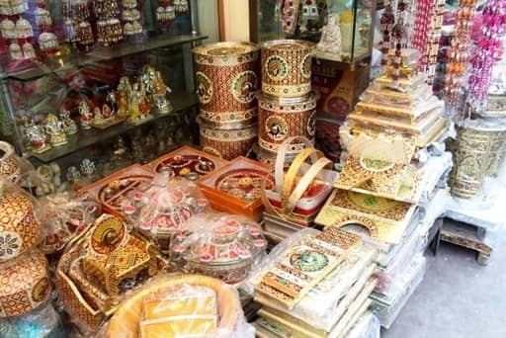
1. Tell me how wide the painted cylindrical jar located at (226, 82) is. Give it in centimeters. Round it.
Approx. 25 cm
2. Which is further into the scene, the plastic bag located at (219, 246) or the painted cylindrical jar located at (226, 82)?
The painted cylindrical jar
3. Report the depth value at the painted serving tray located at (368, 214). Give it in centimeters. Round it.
Approx. 245 cm
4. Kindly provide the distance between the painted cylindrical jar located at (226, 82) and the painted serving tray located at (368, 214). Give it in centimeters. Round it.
Approx. 79 cm
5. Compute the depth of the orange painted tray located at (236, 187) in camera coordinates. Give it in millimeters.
Approx. 2701 mm
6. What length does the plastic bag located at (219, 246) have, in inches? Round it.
Approx. 12 in
